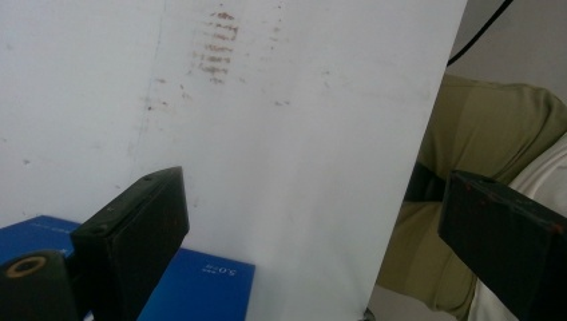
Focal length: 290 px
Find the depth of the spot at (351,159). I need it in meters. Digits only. 0.316
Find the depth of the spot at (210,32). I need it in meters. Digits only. 0.301
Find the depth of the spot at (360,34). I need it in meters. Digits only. 0.301
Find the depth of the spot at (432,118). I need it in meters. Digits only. 0.439
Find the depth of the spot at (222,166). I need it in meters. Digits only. 0.316
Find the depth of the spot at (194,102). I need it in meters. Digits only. 0.308
